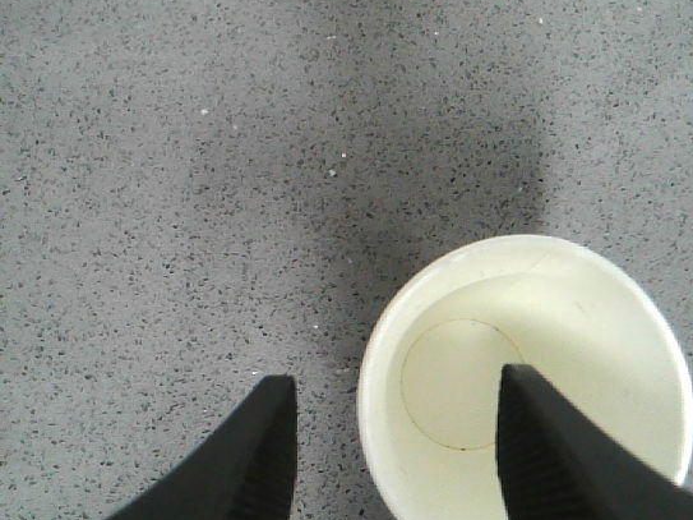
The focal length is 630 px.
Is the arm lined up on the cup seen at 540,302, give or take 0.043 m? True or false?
false
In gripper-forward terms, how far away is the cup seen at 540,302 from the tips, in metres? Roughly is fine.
Close to 0.09 m.
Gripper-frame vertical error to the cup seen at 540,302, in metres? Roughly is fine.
You'd move 0.02 m down.
